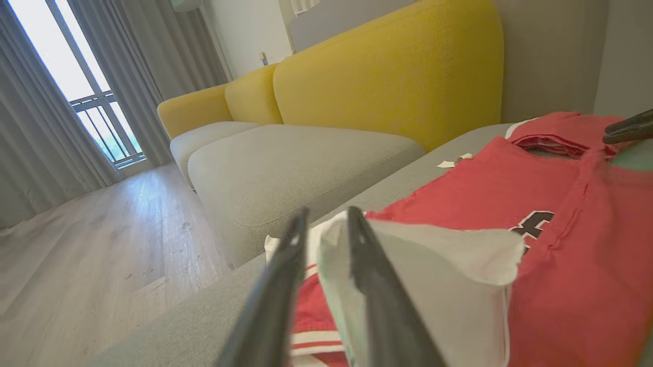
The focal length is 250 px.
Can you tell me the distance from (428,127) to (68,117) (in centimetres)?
358.2

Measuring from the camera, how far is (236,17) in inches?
85.27

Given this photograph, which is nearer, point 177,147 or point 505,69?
point 505,69

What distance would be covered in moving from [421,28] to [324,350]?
74.1 centimetres

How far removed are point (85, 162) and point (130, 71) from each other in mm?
1139

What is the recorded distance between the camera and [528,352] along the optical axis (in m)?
0.144

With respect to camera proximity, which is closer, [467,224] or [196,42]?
[467,224]

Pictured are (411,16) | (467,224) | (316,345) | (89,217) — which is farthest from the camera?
(89,217)

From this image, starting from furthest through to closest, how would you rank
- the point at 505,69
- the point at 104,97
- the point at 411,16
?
the point at 104,97, the point at 505,69, the point at 411,16

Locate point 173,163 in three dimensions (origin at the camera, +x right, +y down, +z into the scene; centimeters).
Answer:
(-185.2, -36.6, 297.1)

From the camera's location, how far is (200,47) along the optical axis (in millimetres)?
2982

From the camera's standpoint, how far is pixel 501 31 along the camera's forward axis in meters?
0.674

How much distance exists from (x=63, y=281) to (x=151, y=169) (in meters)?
2.213

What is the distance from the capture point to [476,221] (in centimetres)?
26.1

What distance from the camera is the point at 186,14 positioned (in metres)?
2.817

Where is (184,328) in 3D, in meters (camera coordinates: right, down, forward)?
(-0.146, 0.138, 0.250)

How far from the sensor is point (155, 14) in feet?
8.755

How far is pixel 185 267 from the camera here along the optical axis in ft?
3.325

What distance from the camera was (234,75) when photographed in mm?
2894

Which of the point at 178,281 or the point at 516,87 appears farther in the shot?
the point at 178,281

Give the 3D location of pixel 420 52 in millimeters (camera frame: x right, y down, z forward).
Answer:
(245, -369, 639)

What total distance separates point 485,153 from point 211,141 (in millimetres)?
1419

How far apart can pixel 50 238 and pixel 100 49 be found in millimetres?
2072
